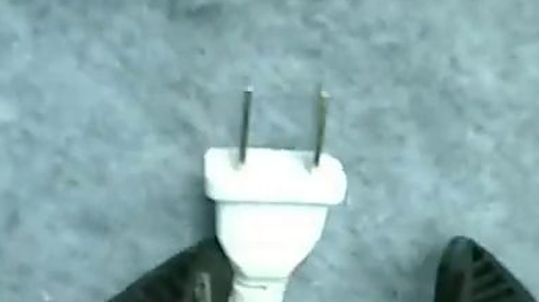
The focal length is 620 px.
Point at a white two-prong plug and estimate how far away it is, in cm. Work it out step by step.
Location: (276, 197)
Endpoints: (217, 223), (339, 202)
Apparent size = √((339 - 217)² + (223 - 202)²) = 124 px
Real size ≈ 2.2 cm
Depth = focal length · real size / apparent size = 620 · 2.2 / 124 = 11.0 cm
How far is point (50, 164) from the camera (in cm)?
11.3
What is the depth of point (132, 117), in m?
0.111
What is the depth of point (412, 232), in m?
0.122
